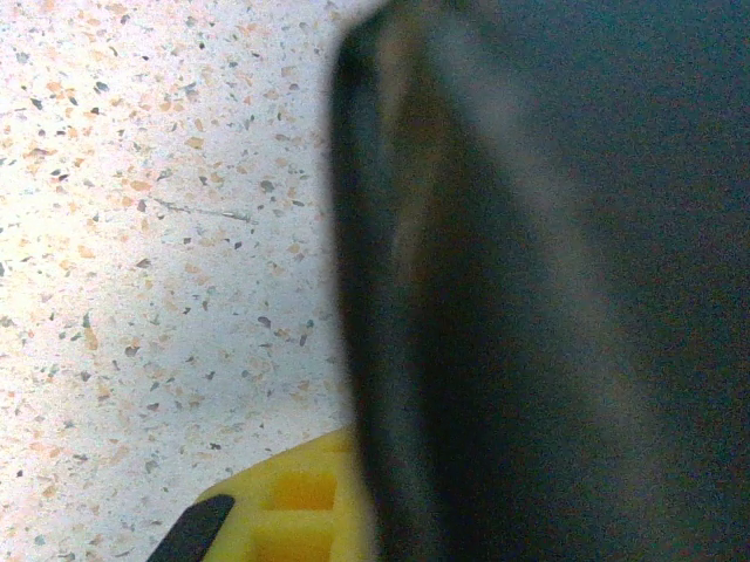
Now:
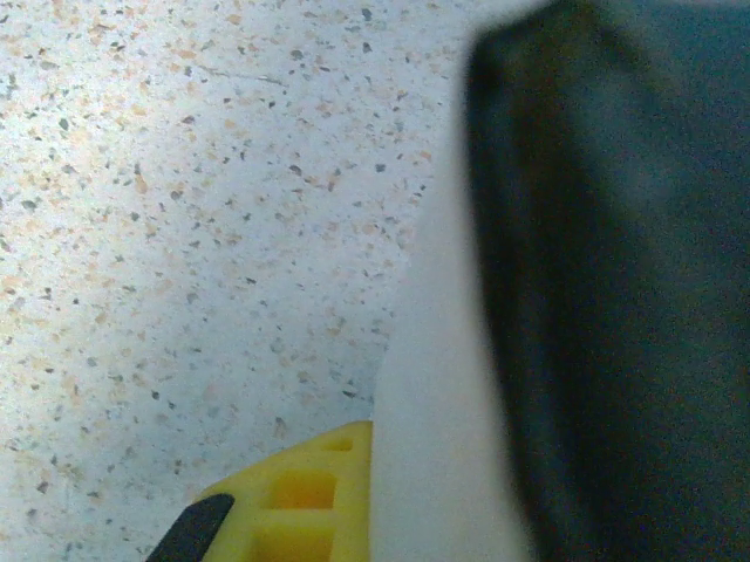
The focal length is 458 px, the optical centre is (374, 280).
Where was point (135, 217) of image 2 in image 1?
[85, 376]
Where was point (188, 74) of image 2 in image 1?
[142, 209]
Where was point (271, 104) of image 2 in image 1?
[237, 245]
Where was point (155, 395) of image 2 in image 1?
out of view
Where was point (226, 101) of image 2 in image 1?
[187, 241]
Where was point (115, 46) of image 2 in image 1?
[56, 175]
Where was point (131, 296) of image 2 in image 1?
[83, 466]
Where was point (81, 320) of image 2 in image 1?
[26, 494]
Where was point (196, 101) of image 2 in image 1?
[152, 241]
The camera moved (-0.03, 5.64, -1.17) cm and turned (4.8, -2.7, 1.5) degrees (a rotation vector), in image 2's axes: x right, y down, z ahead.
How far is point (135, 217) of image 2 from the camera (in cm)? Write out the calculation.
Same point in image 1: (85, 376)
Lens distortion: small
Corrected for the turn = (85, 376) rotated by (-4.8, 2.7, -1.5) degrees = (112, 421)
Parallax in y = 421 - 217 = 204 px
Pixels from centre = 421 - 280 = 141 px
Depth = (focal length * move down - pixels from centre * move ahead) / parallax = (458 * 5.64 - 141 * (-1.17)) / 204 = (2583.12 - (-164.97)) / 204 = 2748.09 / 204 = 13.5 cm
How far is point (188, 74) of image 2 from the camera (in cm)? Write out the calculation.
Same point in image 1: (142, 209)
Lens distortion: small
Corrected for the turn = (142, 209) rotated by (-4.8, 2.7, -1.5) degrees = (169, 255)
Parallax in y = 255 - 74 = 181 px
Pixels from centre = 255 - 280 = -25 px
Depth = (focal length * move down - pixels from centre * move ahead) / parallax = (458 * 5.64 - (-25) * (-1.17)) / 181 = (2583.12 - 29.25) / 181 = 2553.87 / 181 = 14.1 cm
